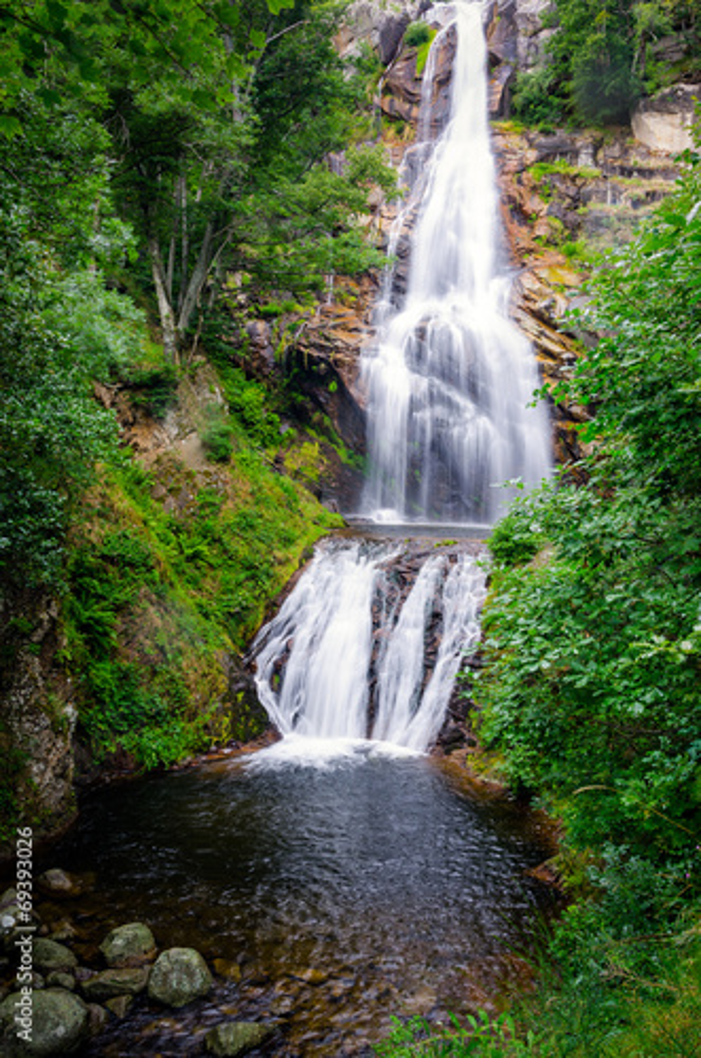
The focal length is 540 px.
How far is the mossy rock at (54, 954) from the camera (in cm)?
392.0
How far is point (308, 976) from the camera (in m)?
3.98
